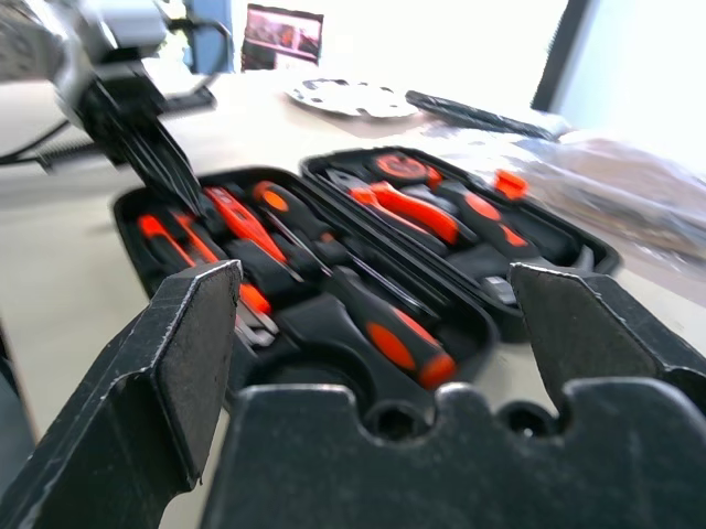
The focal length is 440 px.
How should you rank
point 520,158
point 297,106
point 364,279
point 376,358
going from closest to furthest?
point 376,358, point 364,279, point 520,158, point 297,106

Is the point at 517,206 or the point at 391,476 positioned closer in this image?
the point at 391,476

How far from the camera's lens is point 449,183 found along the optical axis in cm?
38.3

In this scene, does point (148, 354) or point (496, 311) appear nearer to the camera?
point (148, 354)

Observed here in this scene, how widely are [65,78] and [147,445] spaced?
1.049 ft

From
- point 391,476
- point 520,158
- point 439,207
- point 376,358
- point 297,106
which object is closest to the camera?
point 391,476

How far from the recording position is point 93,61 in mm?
273

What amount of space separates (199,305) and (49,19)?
300 millimetres

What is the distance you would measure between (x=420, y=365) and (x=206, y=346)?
0.150m

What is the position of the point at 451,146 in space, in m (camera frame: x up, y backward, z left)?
(0.143, -0.535, -0.130)

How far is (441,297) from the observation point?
25.4 centimetres

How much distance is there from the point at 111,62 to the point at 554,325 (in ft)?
1.013

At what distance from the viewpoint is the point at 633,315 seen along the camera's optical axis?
0.219 ft

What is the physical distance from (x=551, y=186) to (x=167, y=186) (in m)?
0.362

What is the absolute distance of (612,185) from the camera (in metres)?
0.446

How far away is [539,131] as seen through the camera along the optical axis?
1.959ft

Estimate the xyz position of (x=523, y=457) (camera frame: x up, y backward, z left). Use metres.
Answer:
(-0.020, -0.044, -0.018)

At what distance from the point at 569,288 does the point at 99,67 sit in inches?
12.23

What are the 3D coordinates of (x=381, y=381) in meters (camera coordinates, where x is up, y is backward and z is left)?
(-0.055, -0.201, -0.016)

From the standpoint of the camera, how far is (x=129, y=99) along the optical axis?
290mm

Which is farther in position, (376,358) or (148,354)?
(376,358)

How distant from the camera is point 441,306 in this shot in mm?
251

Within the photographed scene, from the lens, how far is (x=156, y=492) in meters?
0.063
